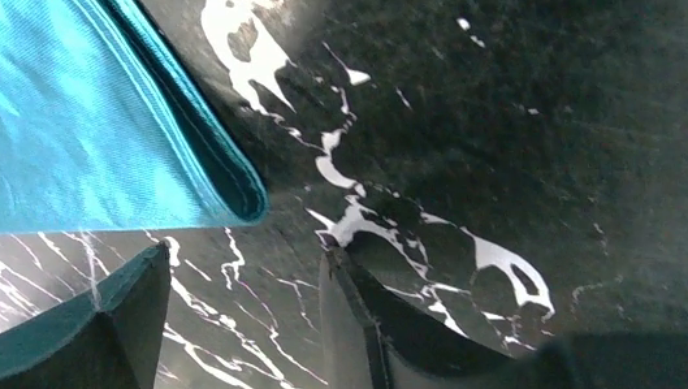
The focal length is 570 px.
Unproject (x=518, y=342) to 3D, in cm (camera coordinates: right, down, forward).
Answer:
(4.4, 3.8, 15.1)

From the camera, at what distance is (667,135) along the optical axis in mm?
92

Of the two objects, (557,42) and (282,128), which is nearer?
(557,42)

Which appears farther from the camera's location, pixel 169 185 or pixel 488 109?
pixel 169 185

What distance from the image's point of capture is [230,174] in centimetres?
13.9

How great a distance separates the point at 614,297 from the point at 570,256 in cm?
1.4

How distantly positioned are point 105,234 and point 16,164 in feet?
0.131

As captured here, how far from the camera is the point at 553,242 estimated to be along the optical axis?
11.9 centimetres

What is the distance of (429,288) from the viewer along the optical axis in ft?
0.483

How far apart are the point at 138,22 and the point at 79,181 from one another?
0.080 meters

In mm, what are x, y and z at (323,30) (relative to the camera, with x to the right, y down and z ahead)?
(-4, -29, 98)

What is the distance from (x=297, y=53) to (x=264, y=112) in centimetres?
1.9

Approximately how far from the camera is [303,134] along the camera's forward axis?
4.74 inches

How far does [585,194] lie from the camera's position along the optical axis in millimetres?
106

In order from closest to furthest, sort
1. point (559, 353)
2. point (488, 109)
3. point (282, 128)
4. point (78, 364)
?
point (559, 353), point (78, 364), point (488, 109), point (282, 128)

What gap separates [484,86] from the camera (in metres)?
0.096

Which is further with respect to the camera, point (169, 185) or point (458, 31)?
point (169, 185)

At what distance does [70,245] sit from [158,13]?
147mm

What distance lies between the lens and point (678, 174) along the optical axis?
97mm

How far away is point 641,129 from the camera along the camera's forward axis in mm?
93

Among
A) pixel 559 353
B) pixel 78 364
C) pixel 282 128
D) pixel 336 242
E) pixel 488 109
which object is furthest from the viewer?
pixel 336 242

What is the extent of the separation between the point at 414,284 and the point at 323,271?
0.085 ft

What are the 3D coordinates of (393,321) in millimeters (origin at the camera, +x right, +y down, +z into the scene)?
(8, 21, 93)
